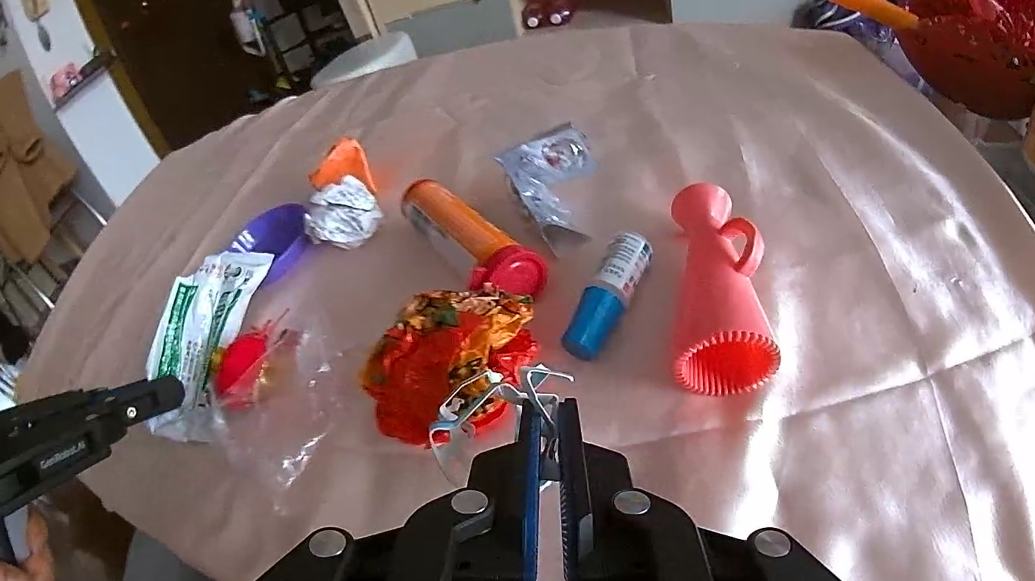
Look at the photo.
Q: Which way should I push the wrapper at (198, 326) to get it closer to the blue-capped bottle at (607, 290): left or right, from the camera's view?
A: right
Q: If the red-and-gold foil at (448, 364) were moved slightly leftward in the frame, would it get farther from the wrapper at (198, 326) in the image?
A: no
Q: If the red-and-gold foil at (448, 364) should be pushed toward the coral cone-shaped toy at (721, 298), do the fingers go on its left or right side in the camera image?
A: left
